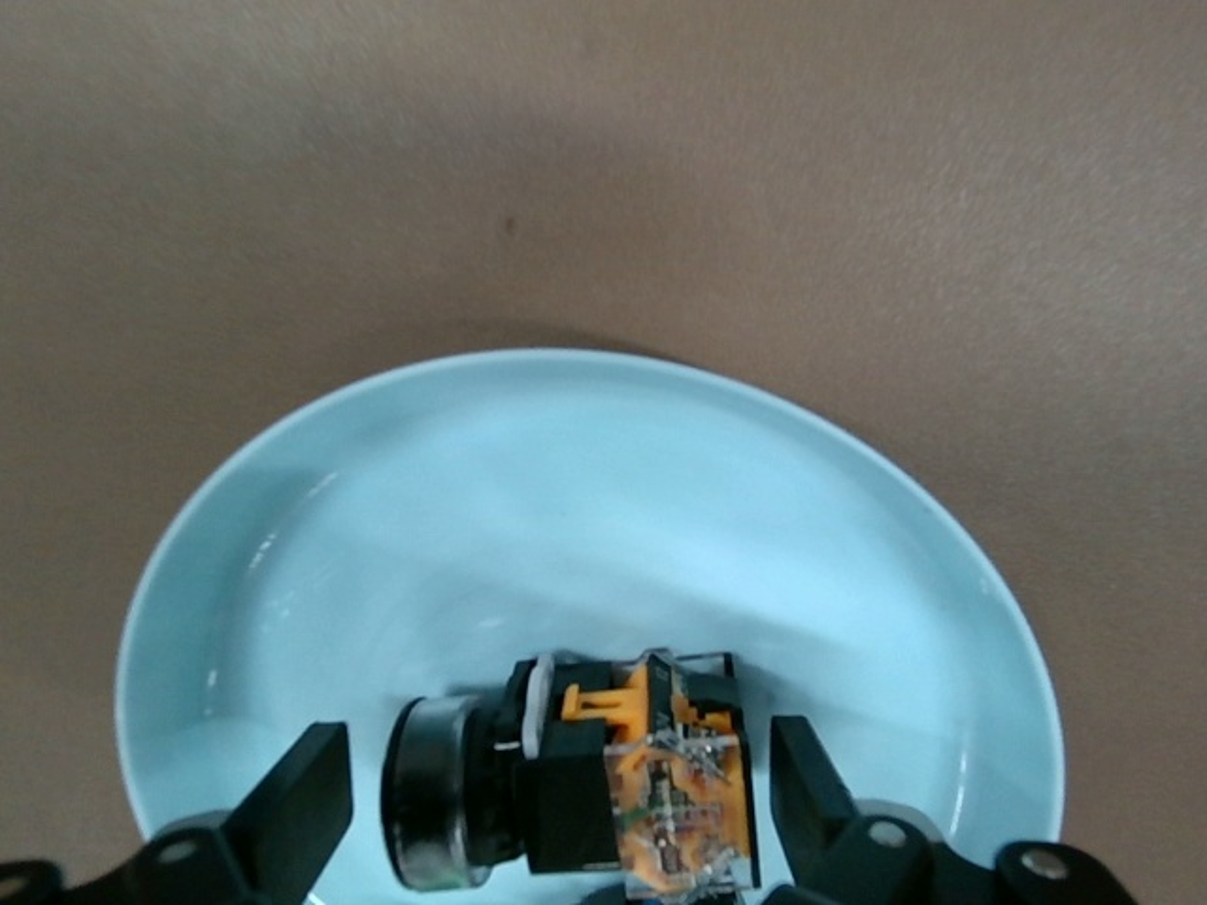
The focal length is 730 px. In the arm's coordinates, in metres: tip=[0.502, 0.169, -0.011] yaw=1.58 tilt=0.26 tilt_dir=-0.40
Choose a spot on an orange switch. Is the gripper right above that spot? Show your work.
Orange switch: at (632, 777)
Spot straight below the gripper: (563, 736)
Offset right in the picture ≈ 0.018 m
Offset up in the picture ≈ 0.018 m, after correcting for the viewing angle (in raw pixels, the point is below the landing spot)
Picture right, in the arm's axes = (cos(yaw), sin(yaw)) = (cos(1.58), sin(1.58)) = (-0.009, 1.000)
Picture up, in the arm's axes = (-sin(yaw), cos(yaw)) = (-1.000, -0.009)
Move = offset right × picture right + offset up × picture up = 0.018 × (-0.009, 1.000) + 0.018 × (-1.000, -0.009) = (-0.018, 0.018) m
New position = tip + move = (0.502, 0.169) + (-0.018, 0.018) = (0.484, 0.187) m
Length of the move = √((-0.018)² + 0.018²) = 0.025 m
Lined up (within 0.02 m)? 0.025 ≥ 0.02, so no
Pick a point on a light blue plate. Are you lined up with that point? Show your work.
Light blue plate: at (566, 491)
Spot straight below the gripper: (563, 736)
Offset right in the picture ≈ 0.004 m
Offset up in the picture ≈ 0.061 m
Picture right, in the arm's axes = (cos(yaw), sin(yaw)) = (cos(1.58), sin(1.58)) = (-0.009, 1.000)
Picture up, in the arm's axes = (-sin(yaw), cos(yaw)) = (-1.000, -0.009)
Move = offset right × picture right + offset up × picture up = 0.004 × (-0.009, 1.000) + 0.061 × (-1.000, -0.009) = (-0.061, 0.003) m
New position = tip + move = (0.502, 0.169) + (-0.061, 0.003) = (0.441, 0.172) m
Length of the move = √((-0.061)² + 0.003²) = 0.061 m
Lined up (within 0.02 m)? 0.061 ≥ 0.02, so no
